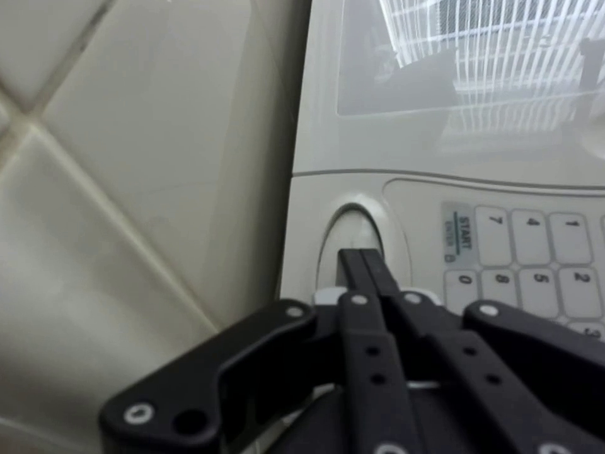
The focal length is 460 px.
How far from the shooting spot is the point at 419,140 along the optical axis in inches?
8.05

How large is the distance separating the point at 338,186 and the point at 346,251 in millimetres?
49

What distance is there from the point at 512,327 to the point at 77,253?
0.345ft

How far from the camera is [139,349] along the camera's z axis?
12.4 centimetres

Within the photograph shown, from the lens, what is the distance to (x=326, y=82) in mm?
239

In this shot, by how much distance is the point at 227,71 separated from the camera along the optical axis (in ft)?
0.634

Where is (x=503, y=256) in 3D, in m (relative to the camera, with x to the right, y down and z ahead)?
(0.072, 0.011, 0.172)

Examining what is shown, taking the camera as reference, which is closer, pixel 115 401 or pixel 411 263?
pixel 115 401

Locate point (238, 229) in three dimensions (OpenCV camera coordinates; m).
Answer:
(-0.027, 0.001, 0.196)

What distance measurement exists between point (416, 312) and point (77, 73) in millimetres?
103

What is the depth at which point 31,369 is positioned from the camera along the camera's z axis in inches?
3.51

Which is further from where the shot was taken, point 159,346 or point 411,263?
point 411,263

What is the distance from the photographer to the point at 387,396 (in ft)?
0.271

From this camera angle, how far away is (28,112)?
93 mm

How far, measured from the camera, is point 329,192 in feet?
0.669

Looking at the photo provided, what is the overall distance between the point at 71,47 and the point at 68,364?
0.239 ft

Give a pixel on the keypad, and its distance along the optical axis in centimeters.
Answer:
[554,253], 16.7 centimeters

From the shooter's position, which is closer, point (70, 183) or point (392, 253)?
point (70, 183)

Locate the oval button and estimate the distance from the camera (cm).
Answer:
(352, 230), 19.4 cm
